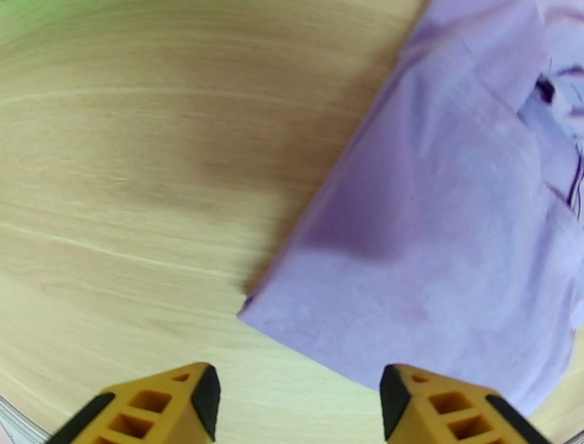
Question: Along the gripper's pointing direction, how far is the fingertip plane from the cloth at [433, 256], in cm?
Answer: ~6.8 centimeters.

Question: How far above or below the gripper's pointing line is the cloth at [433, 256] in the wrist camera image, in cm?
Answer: 0.2 centimeters up.

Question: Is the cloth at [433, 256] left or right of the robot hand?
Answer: Right.

